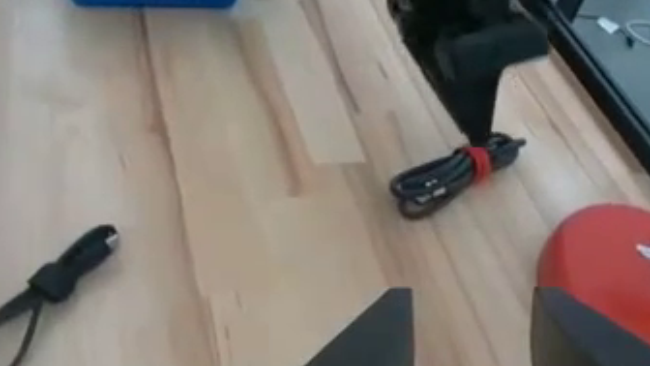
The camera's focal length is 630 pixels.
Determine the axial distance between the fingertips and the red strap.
359 mm.
